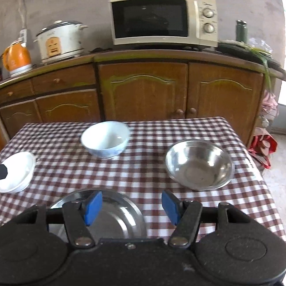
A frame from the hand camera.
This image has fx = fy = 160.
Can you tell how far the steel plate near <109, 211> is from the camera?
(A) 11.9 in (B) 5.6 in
A
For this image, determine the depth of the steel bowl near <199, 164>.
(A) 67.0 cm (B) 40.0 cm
B
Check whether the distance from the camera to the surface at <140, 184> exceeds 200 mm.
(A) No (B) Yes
B
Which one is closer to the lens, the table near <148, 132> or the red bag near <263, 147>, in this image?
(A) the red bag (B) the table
B
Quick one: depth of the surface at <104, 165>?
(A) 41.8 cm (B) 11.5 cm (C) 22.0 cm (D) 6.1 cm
A
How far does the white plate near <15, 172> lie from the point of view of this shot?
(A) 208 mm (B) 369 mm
B
